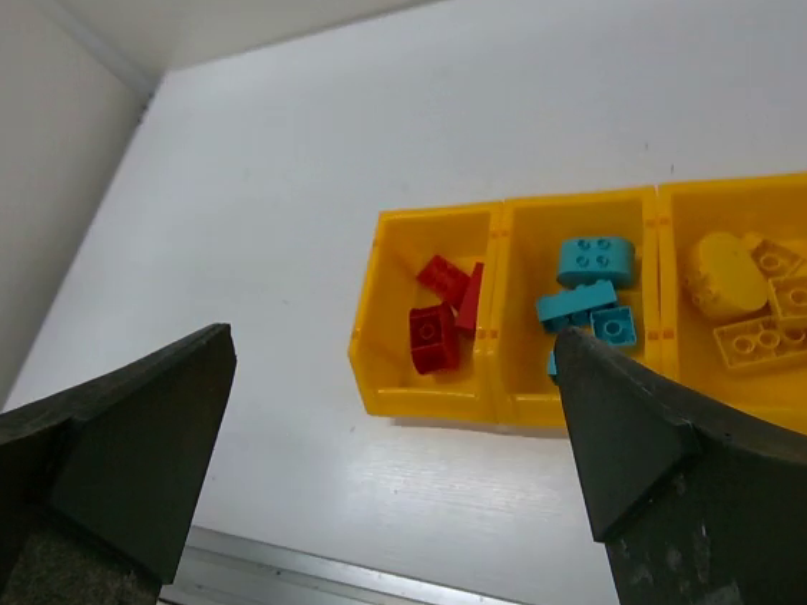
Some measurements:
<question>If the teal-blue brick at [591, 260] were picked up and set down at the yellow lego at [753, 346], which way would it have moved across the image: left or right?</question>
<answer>right</answer>
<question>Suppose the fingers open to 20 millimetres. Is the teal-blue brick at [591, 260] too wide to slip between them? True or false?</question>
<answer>true</answer>
